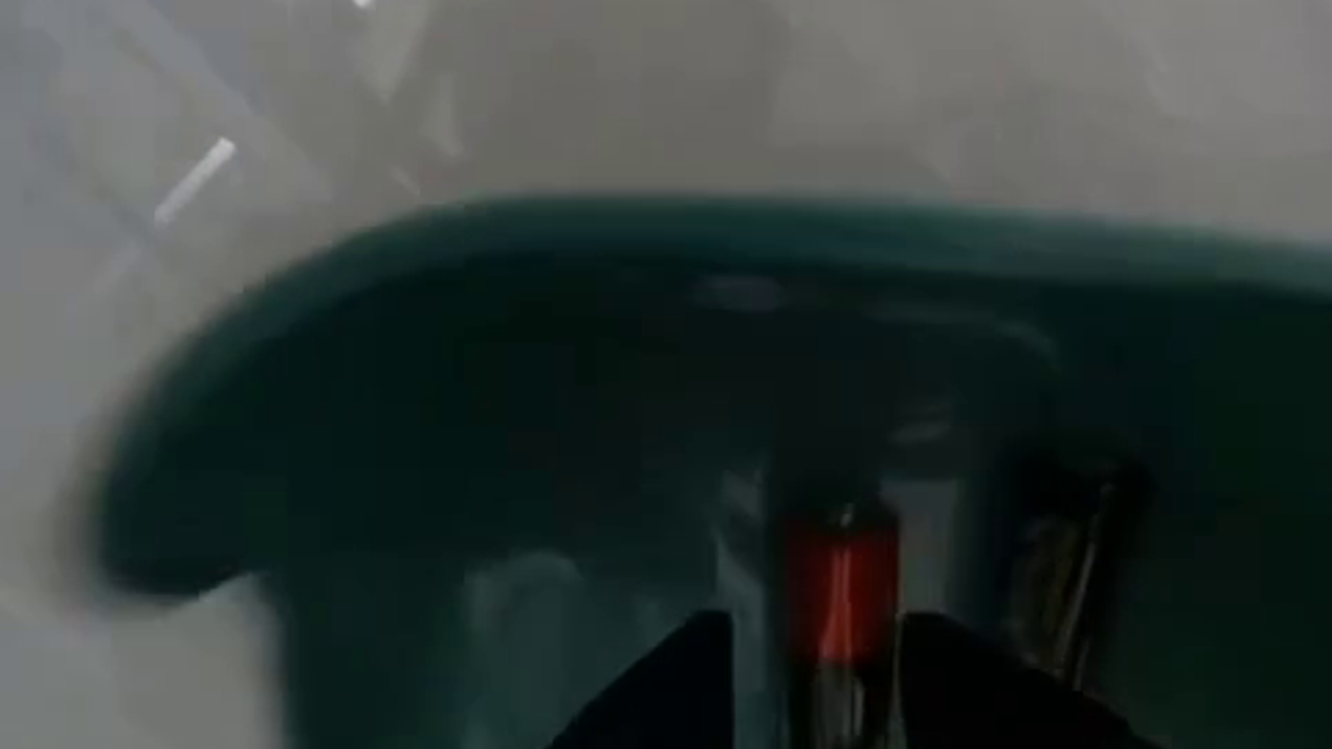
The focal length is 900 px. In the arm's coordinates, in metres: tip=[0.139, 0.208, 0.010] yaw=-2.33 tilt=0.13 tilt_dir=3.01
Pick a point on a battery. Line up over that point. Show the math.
Battery: pixel (838, 678)
Going straight down, the gripper lands at: (822, 626)
Gap right in the picture ≈ 0.002 m
Gap up in the picture ≈ -0.006 m
Picture right, in the arm's axes = (cos(yaw), sin(yaw)) = (cos(-2.33), sin(-2.33)) = (-0.688, -0.725)
Picture up, in the arm's axes = (-sin(yaw), cos(yaw)) = (0.725, -0.688)
Move = gap right × picture right + gap up × picture up = 0.002 × (-0.688, -0.725) + (-0.006) × (0.725, -0.688) = (-0.006, 0.003) m
New position = tip + move = (0.139, 0.208) + (-0.006, 0.003) = (0.133, 0.211) m
Distance to move = √((-0.006)² + 0.003²) = 0.007 m
Lined up to begin with (within 0.02 m)? 0.007 < 0.02, so yes
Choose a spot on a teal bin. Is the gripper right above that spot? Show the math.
Teal bin: pixel (402, 402)
Going straight down, the gripper lands at: (822, 626)
Gap right in the picture ≈ -0.051 m
Gap up in the picture ≈ 0.026 m
Picture right, in the arm's axes = (cos(yaw), sin(yaw)) = (cos(-2.33), sin(-2.33)) = (-0.688, -0.725)
Picture up, in the arm's axes = (-sin(yaw), cos(yaw)) = (0.725, -0.688)
Move = gap right × picture right + gap up × picture up = -0.051 × (-0.688, -0.725) + 0.026 × (0.725, -0.688) = (0.054, 0.019) m
New position = tip + move = (0.139, 0.208) + (0.054, 0.019) = (0.193, 0.227) m
Distance to move = √(0.054² + 0.019²) = 0.057 m
Lined up (within 0.02 m)? 0.057 ≥ 0.02, so no
